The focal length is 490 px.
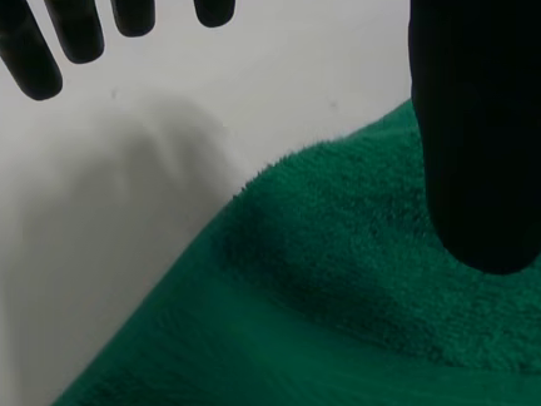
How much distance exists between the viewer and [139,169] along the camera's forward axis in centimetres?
28.2

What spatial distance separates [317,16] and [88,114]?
181 mm

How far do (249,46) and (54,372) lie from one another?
0.797 ft

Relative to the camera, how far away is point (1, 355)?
0.220 meters

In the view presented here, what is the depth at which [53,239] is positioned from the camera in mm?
256

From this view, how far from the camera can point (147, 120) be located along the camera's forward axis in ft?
1.004

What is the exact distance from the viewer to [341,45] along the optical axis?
34.3 cm

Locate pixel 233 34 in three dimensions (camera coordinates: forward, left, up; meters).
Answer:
(0.356, 0.027, 0.124)

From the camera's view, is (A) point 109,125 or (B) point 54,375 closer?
(B) point 54,375

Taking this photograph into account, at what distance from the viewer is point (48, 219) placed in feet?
0.865

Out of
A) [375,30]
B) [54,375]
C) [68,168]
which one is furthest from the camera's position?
[375,30]

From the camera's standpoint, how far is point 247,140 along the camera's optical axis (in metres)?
0.291

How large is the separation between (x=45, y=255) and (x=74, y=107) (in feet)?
0.374

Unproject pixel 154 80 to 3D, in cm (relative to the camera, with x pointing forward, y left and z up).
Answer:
(32.9, 7.9, 8.4)

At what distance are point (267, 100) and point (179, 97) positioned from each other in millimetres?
58

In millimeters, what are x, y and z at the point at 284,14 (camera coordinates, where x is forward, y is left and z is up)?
(368, -10, 142)

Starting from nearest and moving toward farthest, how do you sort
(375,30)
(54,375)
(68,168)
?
(54,375) → (68,168) → (375,30)

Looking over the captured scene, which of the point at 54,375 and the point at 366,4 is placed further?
the point at 366,4

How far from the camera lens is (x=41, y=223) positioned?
26.3cm

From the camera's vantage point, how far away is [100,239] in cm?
25.5

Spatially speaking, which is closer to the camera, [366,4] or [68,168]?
[68,168]

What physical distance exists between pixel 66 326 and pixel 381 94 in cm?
22.4

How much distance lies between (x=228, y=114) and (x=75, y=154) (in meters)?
0.097
